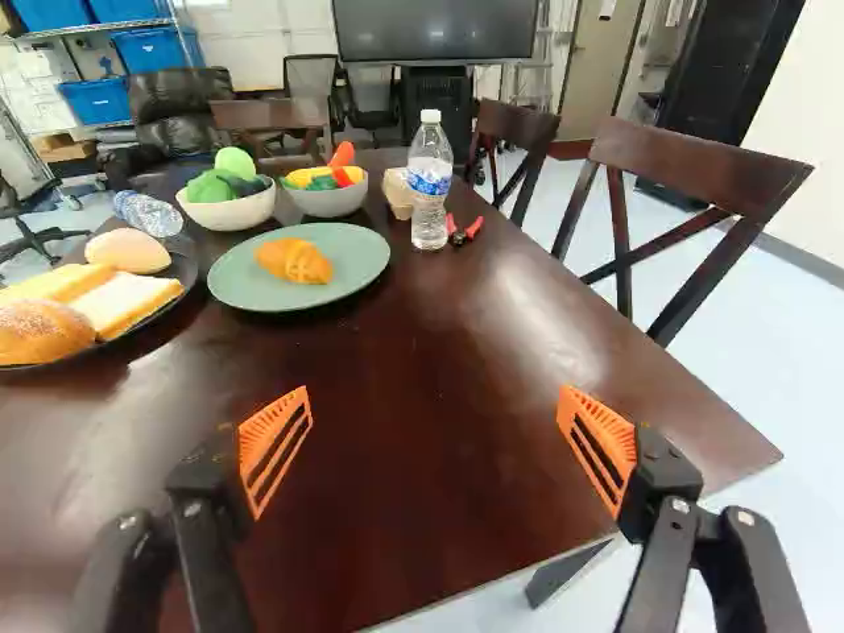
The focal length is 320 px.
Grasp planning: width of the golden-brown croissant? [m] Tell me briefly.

Something like 0.060 m.

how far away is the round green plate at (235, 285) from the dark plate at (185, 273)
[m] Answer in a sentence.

The distance is about 0.099 m.

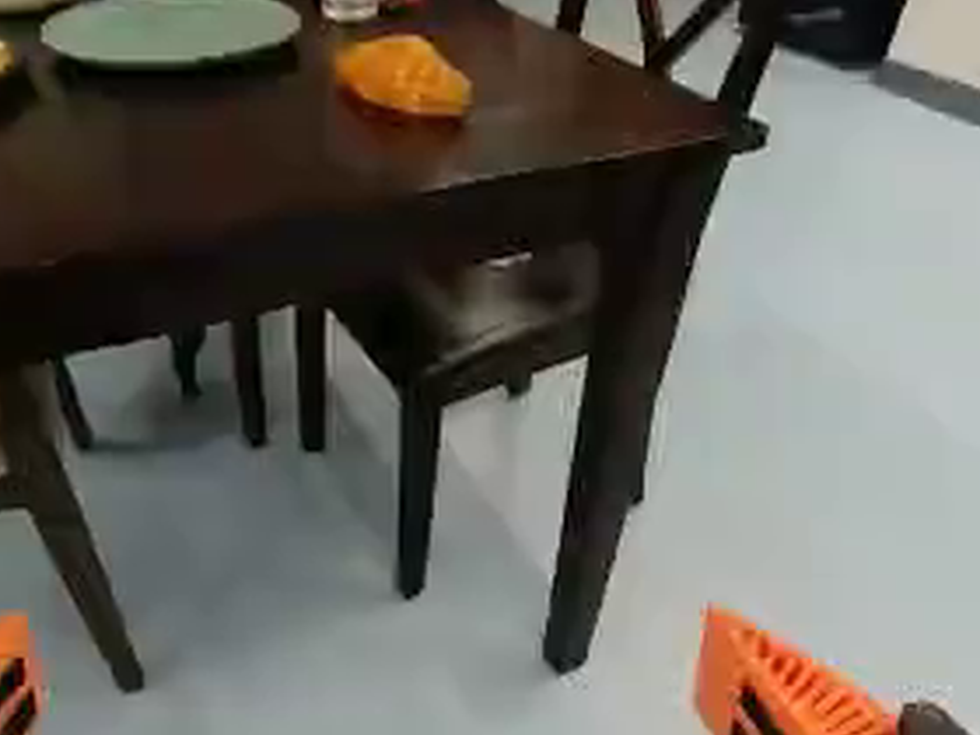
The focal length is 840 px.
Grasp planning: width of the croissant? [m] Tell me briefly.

Something like 0.071 m.

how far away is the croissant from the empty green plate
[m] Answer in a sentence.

The distance is about 0.312 m.

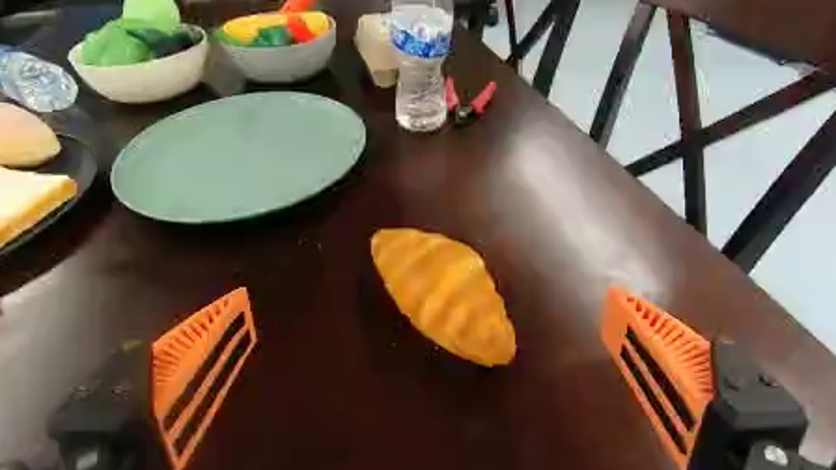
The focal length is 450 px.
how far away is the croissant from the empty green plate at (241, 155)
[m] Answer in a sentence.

The distance is about 0.316 m.

